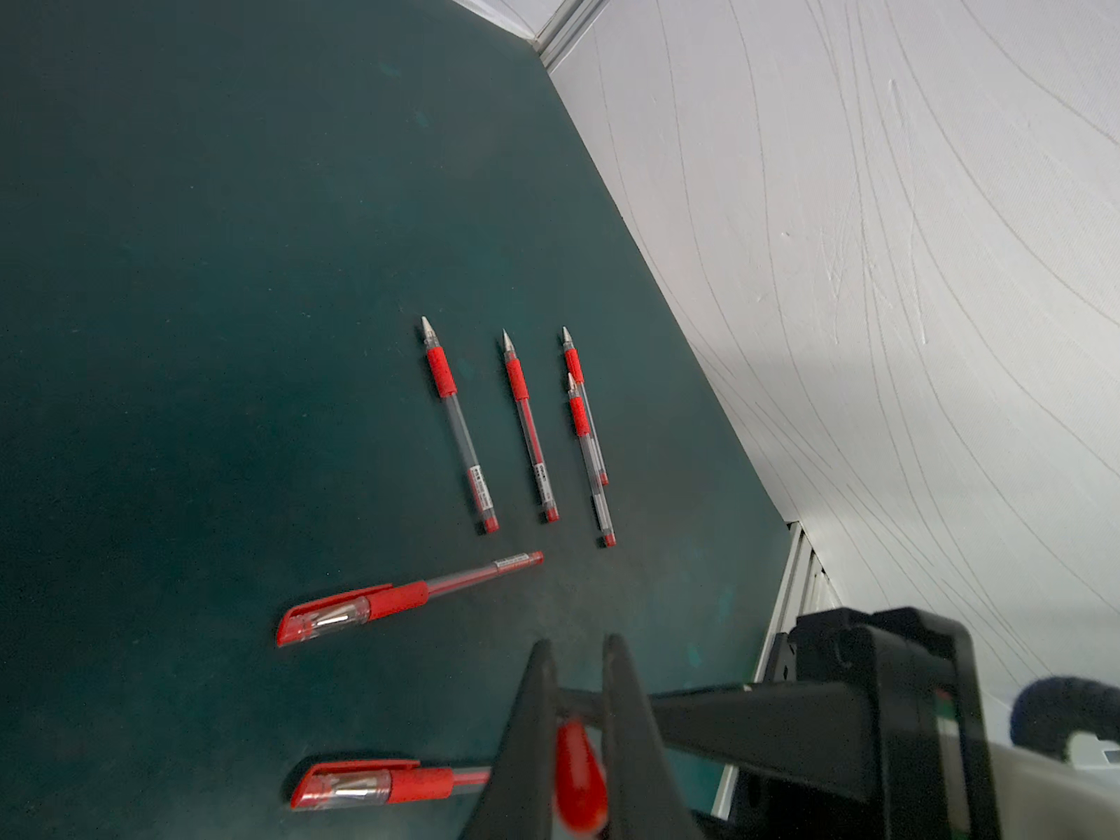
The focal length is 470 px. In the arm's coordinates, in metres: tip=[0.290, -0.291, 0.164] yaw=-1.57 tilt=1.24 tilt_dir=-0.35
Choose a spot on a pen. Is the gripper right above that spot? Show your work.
Pen: pixel (512, 360)
Spot straight below the gripper: (293, 719)
Offset right in the image ≈ 0.080 m
Offset up in the image ≈ 0.214 m
Image right, in the arm's axes = (cos(yaw), sin(yaw)) = (cos(-1.57), sin(-1.57)) = (0.001, -1.000)
Image up, in the arm's axes = (-sin(yaw), cos(yaw)) = (1.000, 0.001)
Move = offset right * image right + offset up * image up = 0.080 * (0.001, -1.000) + 0.214 * (1.000, 0.001) = (0.214, -0.080) m
New position = tip + move = (0.290, -0.291) + (0.214, -0.080) = (0.504, -0.371) m
Distance to move = sqrt(0.214^2 + (-0.080)^2) = 0.228 m
Lined up (within 0.02 m)? 0.228 >= 0.02, so no
